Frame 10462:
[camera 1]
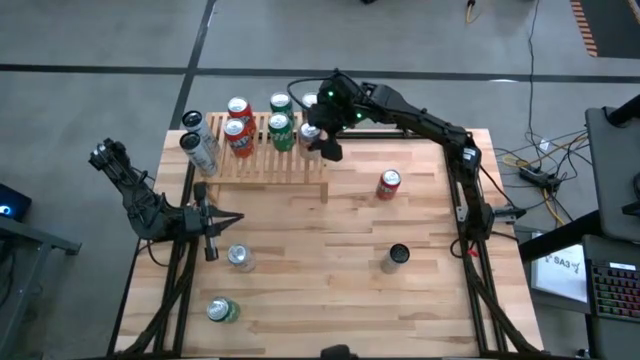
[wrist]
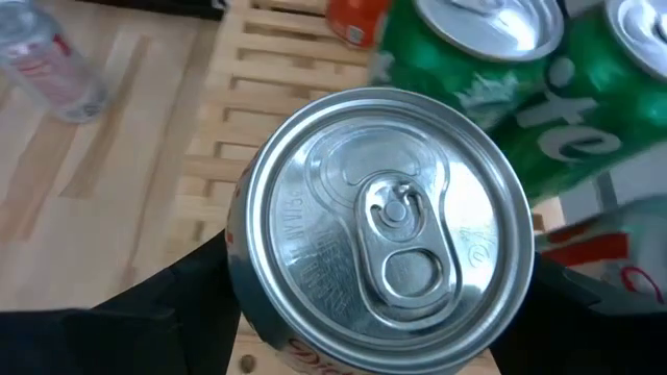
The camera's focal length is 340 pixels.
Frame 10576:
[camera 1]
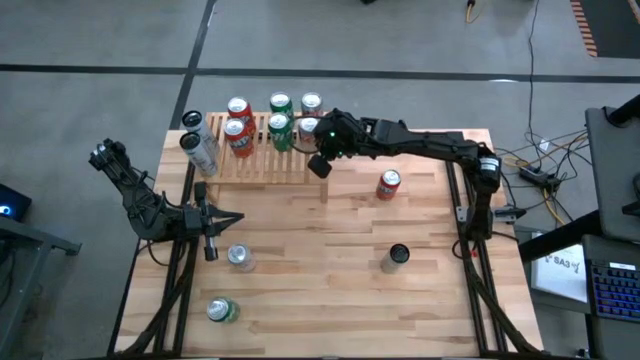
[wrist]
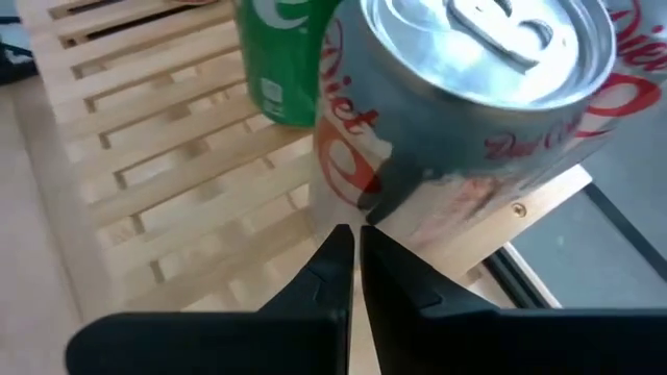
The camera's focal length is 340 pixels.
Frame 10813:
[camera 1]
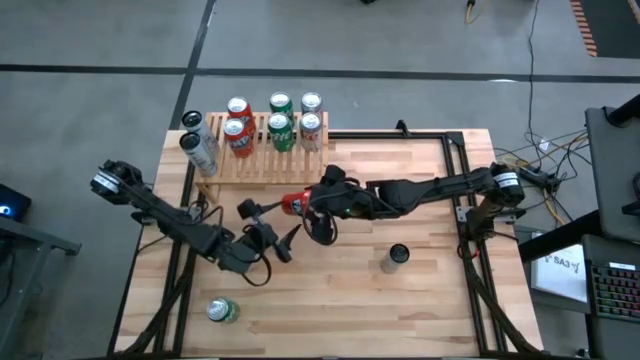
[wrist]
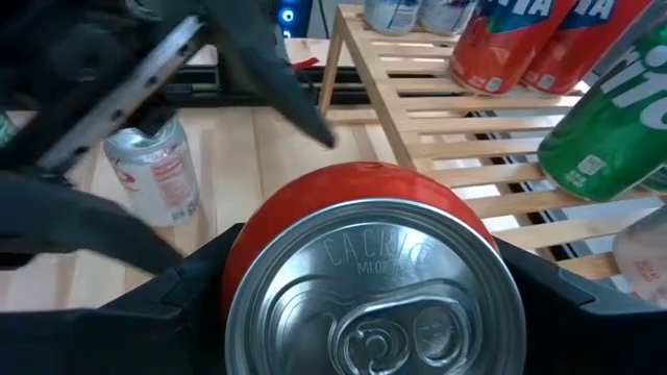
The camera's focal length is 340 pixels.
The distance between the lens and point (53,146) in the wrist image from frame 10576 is 35.5 centimetres.
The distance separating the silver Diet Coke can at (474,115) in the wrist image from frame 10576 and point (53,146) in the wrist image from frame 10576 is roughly 43.2 centimetres.
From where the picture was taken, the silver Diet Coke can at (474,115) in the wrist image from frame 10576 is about 7.0 centimetres away.
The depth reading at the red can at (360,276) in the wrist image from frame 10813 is 5.8 centimetres.
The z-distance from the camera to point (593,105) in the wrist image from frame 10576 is 11.1 centimetres.
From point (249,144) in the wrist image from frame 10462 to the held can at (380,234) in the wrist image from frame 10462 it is 18.0 centimetres.
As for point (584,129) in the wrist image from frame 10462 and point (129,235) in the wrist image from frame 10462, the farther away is point (129,235) in the wrist image from frame 10462.
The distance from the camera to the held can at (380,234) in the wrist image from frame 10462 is 5.7 centimetres.
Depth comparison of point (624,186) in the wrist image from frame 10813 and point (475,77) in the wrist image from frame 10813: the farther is point (475,77) in the wrist image from frame 10813.
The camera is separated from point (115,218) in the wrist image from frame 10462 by 35.5 centimetres.
